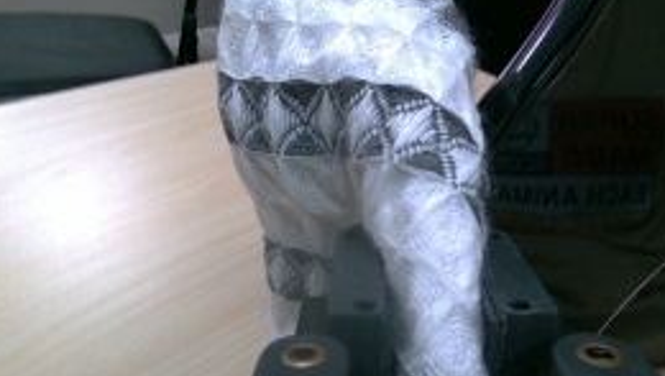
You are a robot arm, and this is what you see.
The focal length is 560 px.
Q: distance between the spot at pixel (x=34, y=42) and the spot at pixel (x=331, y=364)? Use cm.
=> approx. 122.7 cm
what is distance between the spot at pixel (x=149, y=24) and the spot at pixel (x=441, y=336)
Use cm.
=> approx. 134.4 cm
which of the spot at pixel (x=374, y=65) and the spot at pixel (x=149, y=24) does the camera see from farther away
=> the spot at pixel (x=149, y=24)
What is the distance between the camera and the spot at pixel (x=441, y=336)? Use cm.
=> approx. 7.8 cm
